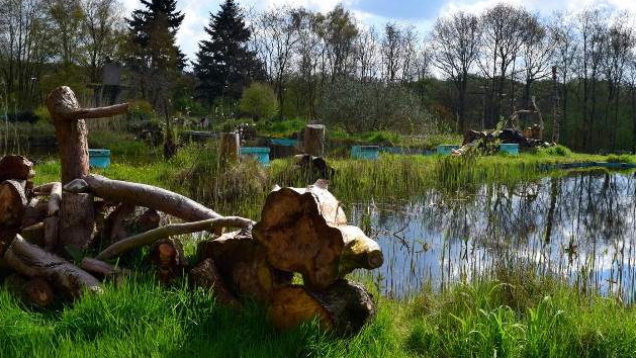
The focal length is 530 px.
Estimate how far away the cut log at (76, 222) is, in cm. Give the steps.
Opposite edges: (78, 193), (76, 252)
True size ≈ 36.2 cm
Size in the image = √((78 - 76)² + (252 - 193)²) = 59 px
Distance from the camera = focal length · true size / size in the image = 530 · 36.2 / 59 = 325.2 cm
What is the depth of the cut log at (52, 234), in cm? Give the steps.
Opposite edges: (52, 216), (51, 252)
True size ≈ 22.1 cm
Size in the image = √((52 - 51)² + (252 - 216)²) = 36 px
Distance from the camera = focal length · true size / size in the image = 530 · 22.1 / 36 = 325.4 cm
